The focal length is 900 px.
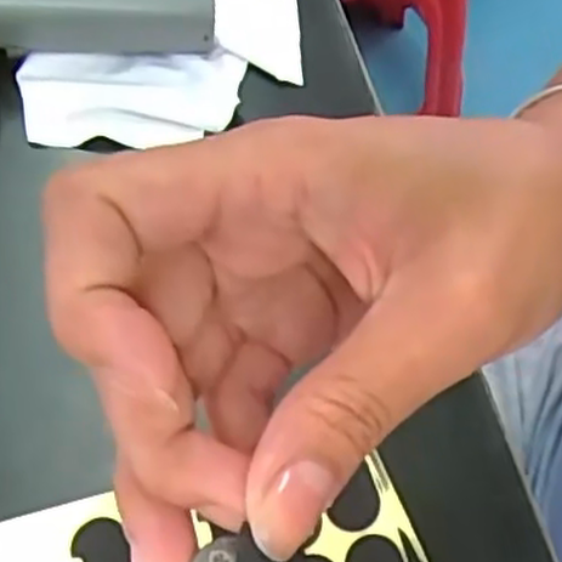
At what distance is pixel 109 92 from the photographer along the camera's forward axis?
0.412m

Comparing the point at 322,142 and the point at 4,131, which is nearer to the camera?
the point at 322,142

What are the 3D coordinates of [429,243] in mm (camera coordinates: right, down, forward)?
(28, -7, 171)

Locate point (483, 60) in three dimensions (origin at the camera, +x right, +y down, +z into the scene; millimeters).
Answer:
(381, -415, 1666)

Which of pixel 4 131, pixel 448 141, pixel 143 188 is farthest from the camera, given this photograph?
pixel 4 131

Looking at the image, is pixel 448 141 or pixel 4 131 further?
pixel 4 131

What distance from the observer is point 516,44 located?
1686 millimetres

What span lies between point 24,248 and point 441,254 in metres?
0.259

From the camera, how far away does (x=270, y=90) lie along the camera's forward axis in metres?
0.423

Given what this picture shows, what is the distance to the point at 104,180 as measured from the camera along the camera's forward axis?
157mm

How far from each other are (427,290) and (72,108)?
0.910 feet

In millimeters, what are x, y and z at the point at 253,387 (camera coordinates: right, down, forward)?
(-6, 23, 200)

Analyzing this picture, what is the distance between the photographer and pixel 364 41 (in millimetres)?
1372

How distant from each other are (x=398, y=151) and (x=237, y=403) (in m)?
0.066

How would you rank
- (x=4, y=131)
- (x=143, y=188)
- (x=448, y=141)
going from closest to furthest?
(x=143, y=188), (x=448, y=141), (x=4, y=131)

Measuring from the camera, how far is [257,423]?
19.7 centimetres

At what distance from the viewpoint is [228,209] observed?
16.4cm

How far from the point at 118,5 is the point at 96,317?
0.284 meters

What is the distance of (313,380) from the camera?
0.171 meters

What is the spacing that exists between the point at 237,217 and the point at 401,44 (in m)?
1.239

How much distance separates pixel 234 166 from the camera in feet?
0.532

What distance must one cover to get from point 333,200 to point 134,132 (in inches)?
10.15
